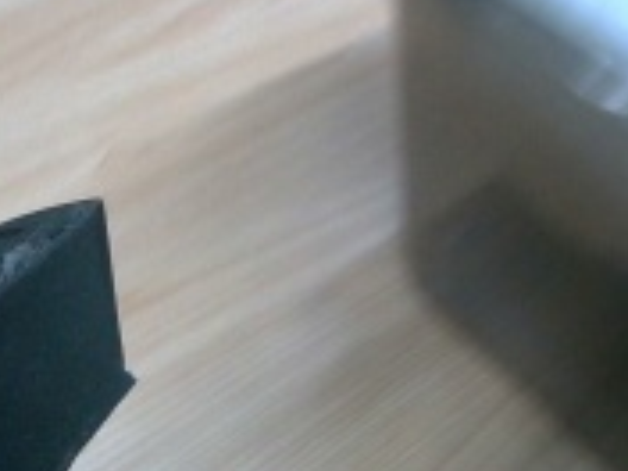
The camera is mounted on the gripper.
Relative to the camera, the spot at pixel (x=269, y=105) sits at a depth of 0.306 m.
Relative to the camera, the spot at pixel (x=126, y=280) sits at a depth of 0.256 m.
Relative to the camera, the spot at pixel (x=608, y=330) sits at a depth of 0.238 m.
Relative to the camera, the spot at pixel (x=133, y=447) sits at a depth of 0.221 m.
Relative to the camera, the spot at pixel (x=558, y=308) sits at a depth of 0.243 m.
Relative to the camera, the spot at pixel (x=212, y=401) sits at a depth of 0.228 m.
